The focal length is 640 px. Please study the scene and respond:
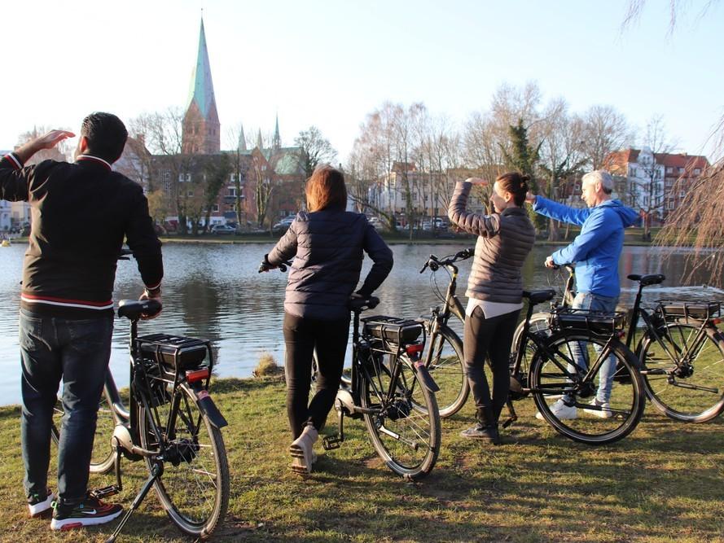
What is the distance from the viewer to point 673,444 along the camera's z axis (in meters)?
4.42

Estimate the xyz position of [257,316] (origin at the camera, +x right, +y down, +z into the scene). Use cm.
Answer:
(-236, 101, 1453)

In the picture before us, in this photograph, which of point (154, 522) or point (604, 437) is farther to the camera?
point (604, 437)

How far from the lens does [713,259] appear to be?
9092mm

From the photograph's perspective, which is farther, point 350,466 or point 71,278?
point 350,466

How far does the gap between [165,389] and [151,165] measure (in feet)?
209

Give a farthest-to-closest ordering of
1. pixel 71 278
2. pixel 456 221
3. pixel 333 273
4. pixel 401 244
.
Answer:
pixel 401 244 → pixel 456 221 → pixel 333 273 → pixel 71 278

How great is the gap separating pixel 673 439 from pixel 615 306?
1158 mm

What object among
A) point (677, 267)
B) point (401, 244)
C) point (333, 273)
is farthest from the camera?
point (401, 244)

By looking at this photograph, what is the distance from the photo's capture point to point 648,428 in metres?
4.82

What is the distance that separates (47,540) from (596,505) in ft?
9.00

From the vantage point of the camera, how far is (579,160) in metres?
58.4

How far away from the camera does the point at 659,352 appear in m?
5.34

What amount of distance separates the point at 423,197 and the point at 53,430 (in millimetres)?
66927

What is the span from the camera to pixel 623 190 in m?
56.5

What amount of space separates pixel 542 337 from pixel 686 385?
1515 mm

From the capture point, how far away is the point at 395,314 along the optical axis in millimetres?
14456

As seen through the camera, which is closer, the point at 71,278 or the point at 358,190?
the point at 71,278

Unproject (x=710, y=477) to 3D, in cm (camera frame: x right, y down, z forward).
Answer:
(204, 121, 380)

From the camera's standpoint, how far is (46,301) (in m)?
3.00

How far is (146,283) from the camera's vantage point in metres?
3.29

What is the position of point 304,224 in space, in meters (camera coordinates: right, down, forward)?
(-0.34, -0.28, 3.77)

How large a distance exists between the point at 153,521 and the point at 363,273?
2235cm
